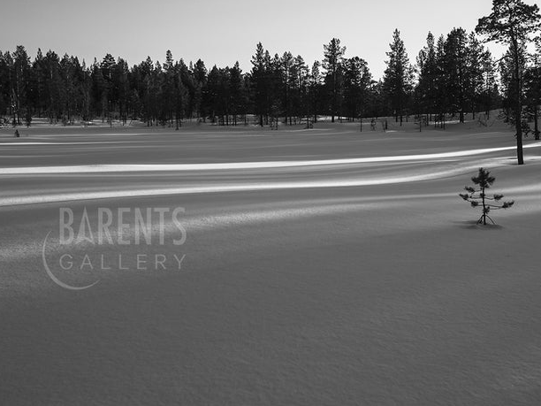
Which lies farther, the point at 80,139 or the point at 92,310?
the point at 80,139

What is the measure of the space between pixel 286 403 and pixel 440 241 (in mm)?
4851

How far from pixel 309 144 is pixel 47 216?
2749 cm

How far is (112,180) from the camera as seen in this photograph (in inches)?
596

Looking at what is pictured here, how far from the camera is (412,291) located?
191 inches

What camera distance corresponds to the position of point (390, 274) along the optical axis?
5420 mm

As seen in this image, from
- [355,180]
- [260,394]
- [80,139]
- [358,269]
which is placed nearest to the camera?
[260,394]

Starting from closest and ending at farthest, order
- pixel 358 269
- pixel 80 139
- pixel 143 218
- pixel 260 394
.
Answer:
1. pixel 260 394
2. pixel 358 269
3. pixel 143 218
4. pixel 80 139

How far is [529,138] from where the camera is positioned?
37379mm

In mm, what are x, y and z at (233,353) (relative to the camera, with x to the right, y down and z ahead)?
(-278, 1156, 3560)

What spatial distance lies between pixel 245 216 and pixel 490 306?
17.5ft

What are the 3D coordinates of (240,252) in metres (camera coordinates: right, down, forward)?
(-0.42, 0.69, 6.44)

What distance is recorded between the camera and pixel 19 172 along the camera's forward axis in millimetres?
17286

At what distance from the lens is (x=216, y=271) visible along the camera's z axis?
561cm

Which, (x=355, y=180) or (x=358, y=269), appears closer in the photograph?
(x=358, y=269)

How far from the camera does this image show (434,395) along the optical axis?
2959 mm

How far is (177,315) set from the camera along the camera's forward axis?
431 cm

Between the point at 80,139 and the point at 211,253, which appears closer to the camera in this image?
the point at 211,253

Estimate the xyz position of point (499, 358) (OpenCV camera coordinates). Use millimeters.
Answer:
(1748, 1182, 3413)

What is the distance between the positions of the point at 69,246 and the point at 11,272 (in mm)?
1293

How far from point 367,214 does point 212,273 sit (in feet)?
15.0

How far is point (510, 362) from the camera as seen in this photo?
11.0 feet

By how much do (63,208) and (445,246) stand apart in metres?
7.65
